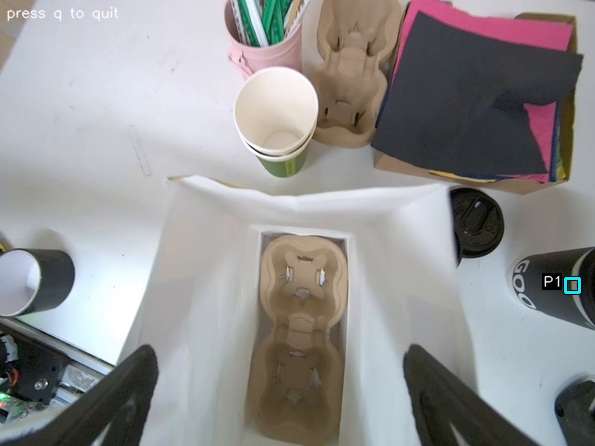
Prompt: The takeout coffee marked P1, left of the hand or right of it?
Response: right

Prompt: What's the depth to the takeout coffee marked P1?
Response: approximately 9.3 inches

